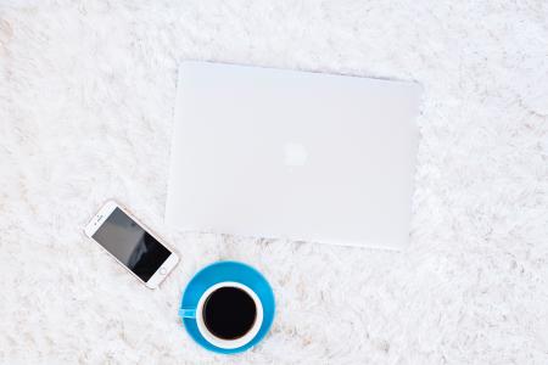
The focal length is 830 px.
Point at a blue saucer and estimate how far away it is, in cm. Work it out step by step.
Pixel: (228, 275)
Edges: (180, 303), (273, 293)
Span in the image = √((273 - 180)² + (303 - 293)²) = 94 px
True span ≈ 13.6 cm
Distance from the camera = focal length × true span / span in the image = 830 × 13.6 / 94 = 120.1 cm
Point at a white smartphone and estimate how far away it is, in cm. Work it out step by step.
Pixel: (132, 245)
Edges: (95, 214), (167, 274)
Span in the image = √((167 - 95)² + (274 - 214)²) = 94 px
True span ≈ 13.8 cm
Distance from the camera = focal length × true span / span in the image = 830 × 13.8 / 94 = 121.9 cm
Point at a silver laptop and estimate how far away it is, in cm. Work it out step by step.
Pixel: (292, 155)
Edges: (173, 142), (414, 167)
Span in the image = √((414 - 173)² + (167 - 142)²) = 242 px
True span ≈ 35.1 cm
Distance from the camera = focal length × true span / span in the image = 830 × 35.1 / 242 = 120.4 cm
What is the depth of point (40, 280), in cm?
123.1
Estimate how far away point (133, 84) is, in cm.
123.2
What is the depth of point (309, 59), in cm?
123.1
